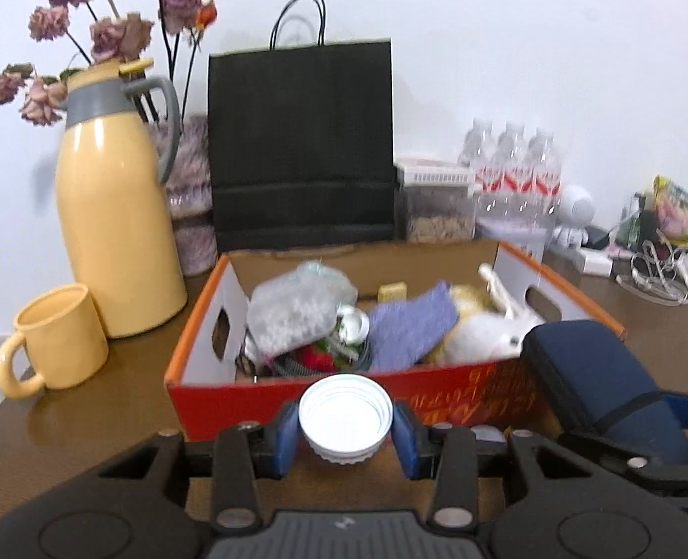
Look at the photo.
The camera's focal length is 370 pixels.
Input: Work out which of the spot at (72, 282) and the spot at (563, 336) is closer to the camera.
Output: the spot at (563, 336)
Input: How far apart are the spot at (167, 387) and the spot at (545, 334) in real space, point to point, in centimeters?
Output: about 21.2 cm
Input: How far is it from the spot at (225, 286) over to the spot at (563, 336), in centimeters?
Output: about 29.8 cm
Input: how far apart the spot at (495, 293) and the spot at (629, 155)
Answer in centimeters.
Output: about 63.6 cm
Input: Estimate the camera's range to the spot at (545, 334). Answer in centimeters.
Output: about 17.2 cm
Input: What is the depth value of the spot at (167, 387), in centimeters?
Output: about 18.8 cm
